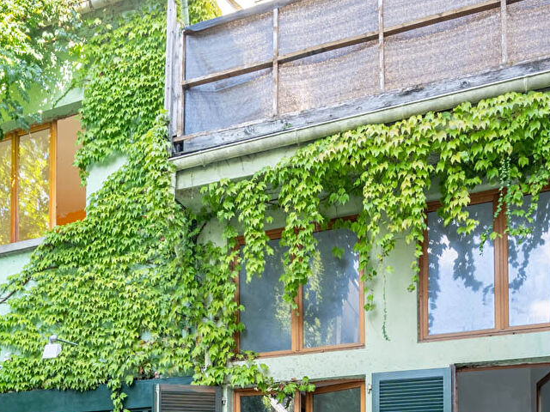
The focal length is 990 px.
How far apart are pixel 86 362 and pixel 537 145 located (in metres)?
5.12

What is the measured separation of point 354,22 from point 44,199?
173 inches

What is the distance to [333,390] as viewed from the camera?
10.00 m

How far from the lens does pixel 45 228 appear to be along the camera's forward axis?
11.8m

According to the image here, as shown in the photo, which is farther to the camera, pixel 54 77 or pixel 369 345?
pixel 54 77

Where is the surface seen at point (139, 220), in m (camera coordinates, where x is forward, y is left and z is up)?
(10.78, 1.47, -0.15)

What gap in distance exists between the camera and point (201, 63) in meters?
10.8

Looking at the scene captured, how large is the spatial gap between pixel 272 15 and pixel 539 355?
427 cm

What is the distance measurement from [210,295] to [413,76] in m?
3.01

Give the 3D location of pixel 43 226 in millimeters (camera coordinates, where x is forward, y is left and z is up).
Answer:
(11867, 2817, -234)

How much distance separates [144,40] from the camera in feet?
37.4

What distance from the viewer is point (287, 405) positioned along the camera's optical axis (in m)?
10.1

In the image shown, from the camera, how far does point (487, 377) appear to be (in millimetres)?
13636

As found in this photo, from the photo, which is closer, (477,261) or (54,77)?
(477,261)

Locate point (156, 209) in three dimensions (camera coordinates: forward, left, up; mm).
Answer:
(10518, 1253, -27)

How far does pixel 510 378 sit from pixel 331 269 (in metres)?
4.48

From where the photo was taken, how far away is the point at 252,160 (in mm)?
10105

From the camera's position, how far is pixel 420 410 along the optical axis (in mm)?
9278

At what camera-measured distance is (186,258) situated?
1063 centimetres

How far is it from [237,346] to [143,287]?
1.19m
